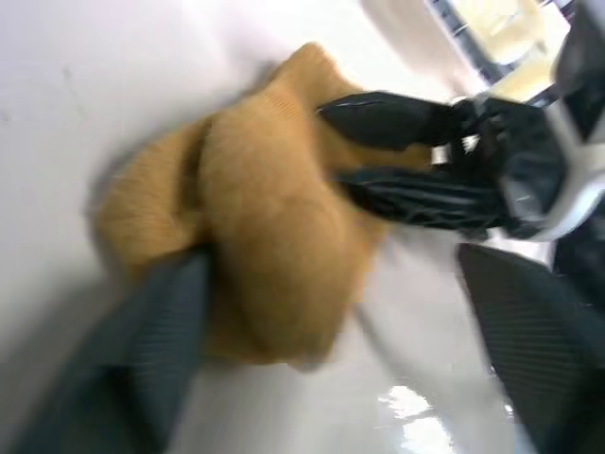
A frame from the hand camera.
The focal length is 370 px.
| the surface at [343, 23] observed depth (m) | 0.261 |
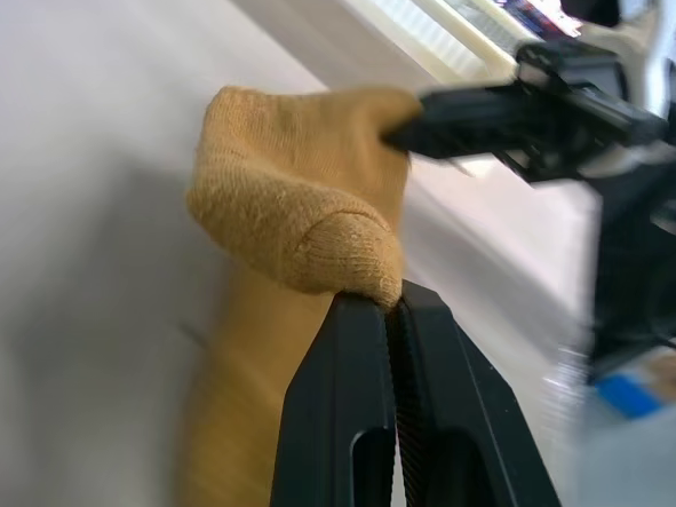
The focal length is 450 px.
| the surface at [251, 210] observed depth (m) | 0.103 |
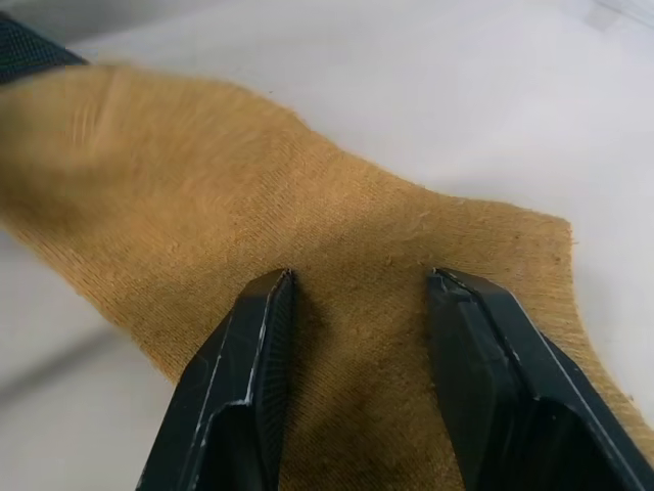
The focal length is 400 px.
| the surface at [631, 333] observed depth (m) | 0.101 |
